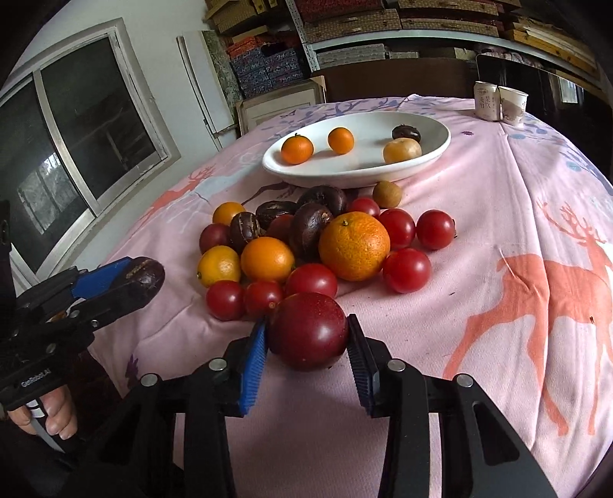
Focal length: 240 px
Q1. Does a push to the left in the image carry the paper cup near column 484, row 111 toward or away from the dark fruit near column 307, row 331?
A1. toward

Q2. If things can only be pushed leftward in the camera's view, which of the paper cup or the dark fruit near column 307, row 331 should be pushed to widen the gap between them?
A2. the dark fruit

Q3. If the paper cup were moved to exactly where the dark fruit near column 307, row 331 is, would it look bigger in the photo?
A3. yes

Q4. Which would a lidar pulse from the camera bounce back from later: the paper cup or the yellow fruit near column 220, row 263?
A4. the paper cup

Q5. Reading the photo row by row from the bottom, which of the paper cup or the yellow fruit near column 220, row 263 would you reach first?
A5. the yellow fruit

